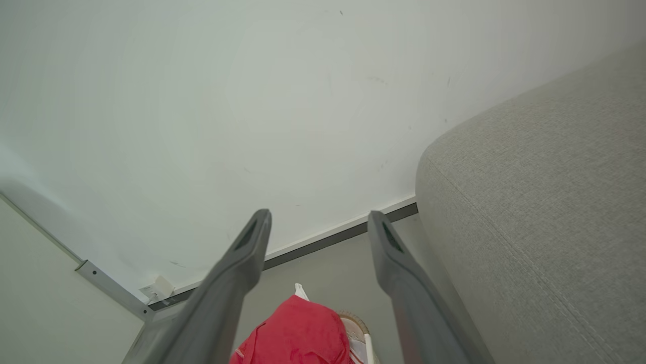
which one is more distant point (458,301) or point (445,258) -> Point (458,301)
What distance separates point (225,154) from the camera? -> 70.5 cm
Camera-to-point (113,300) range? -> 82.6 cm
What's the depth of point (67,272) in this frame? -> 73.2 cm
